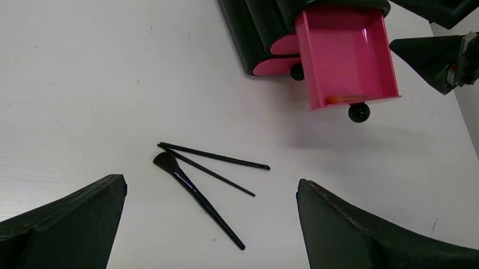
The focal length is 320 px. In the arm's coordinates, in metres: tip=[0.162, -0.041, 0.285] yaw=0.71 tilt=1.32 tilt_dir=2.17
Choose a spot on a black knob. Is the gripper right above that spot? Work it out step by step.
Black knob: at (358, 111)
Spot straight below the gripper: (123, 247)
Offset right in the image ≈ 0.288 m
Offset up in the image ≈ 0.194 m
Image right, in the arm's axes = (cos(yaw), sin(yaw)) = (cos(0.71), sin(0.71)) = (0.758, 0.652)
Image up, in the arm's axes = (-sin(yaw), cos(yaw)) = (-0.652, 0.758)
Move = offset right × image right + offset up × image up = 0.288 × (0.758, 0.652) + 0.194 × (-0.652, 0.758) = (0.092, 0.335) m
Goal = tip + move = (0.162, -0.041) + (0.092, 0.335) = (0.254, 0.294) m
Distance to move = √(0.092² + 0.335²) = 0.347 m
Lined up (within 0.02 m)? 0.347 ≥ 0.02, so no
